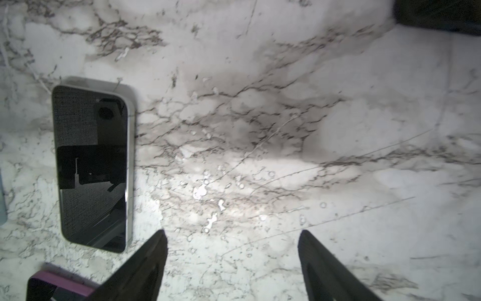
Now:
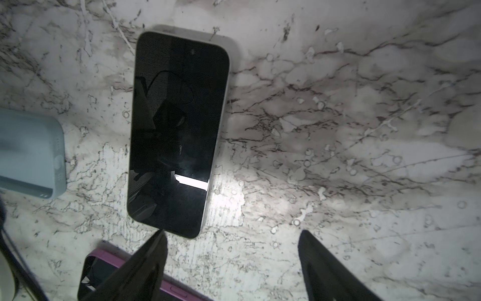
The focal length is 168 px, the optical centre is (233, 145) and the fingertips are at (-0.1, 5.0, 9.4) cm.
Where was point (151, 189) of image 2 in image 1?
[80, 213]
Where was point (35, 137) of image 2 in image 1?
out of view
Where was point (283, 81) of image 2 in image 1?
[178, 118]
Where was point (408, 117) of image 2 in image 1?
[273, 141]
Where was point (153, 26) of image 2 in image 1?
[68, 78]
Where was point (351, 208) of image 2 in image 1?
[245, 214]
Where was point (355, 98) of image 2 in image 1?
[233, 128]
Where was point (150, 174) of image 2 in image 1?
[77, 201]
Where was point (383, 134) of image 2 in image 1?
[258, 155]
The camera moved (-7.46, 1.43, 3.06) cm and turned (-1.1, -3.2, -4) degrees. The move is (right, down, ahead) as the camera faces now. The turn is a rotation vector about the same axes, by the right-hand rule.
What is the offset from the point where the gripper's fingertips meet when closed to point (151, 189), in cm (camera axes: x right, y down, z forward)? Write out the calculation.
Match in image 1: (80, 213)
Lens distortion: small
Without the rotation = (80, 213) rotated by (1.1, 3.2, 4) degrees = (93, 196)
Parallax in x = 93 - 151 = -58 px
Pixels from centre = 93 - 233 = -140 px
Depth = (focal length · move right - pixels from centre · move ahead) / parallax = (168 · (-7.46) - (-140) · 3.06) / (-58) = (-1253.28 - (-428.4)) / (-58) = -824.88 / (-58) = 14.2 cm
Right of the camera ≈ -6.9 cm
Down from the camera ≈ 3.5 cm
Offset = (right, down, depth) - fingertips = (-6.9, 3.5, 14.2) - (-0.1, 5.0, 9.4) = (-6.8, -1.5, 4.8) cm
Between the fingers? no
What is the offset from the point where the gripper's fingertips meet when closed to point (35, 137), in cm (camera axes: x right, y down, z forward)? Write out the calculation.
Match in image 1: out of view, so can't triangulate
Depth by eye ≈ 14.7 cm
Right of the camera = (x - centre x) · depth / focal length = (35 - 233) · 14.7 / 168 = -17.3 cm
Down from the camera = (y - centre y) · depth / focal length = (137 - 145) · 14.7 / 168 = -0.7 cm
Offset = (right, down, depth) - fingertips = (-17.3, -0.7, 14.7) - (-0.1, 5.0, 9.4) = (-17.2, -5.7, 5.3) cm
Between the fingers? no
